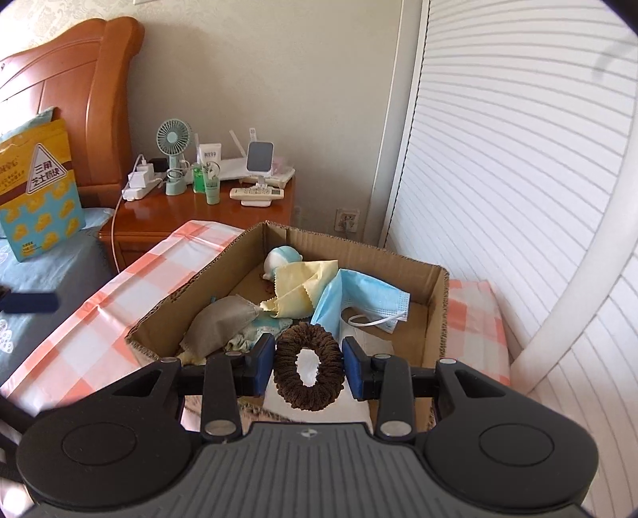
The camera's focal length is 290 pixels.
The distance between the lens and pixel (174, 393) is 7.3cm.
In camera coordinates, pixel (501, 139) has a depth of 38.3cm.
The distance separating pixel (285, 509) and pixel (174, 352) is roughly 28.7cm.
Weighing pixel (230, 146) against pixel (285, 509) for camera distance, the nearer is pixel (285, 509).
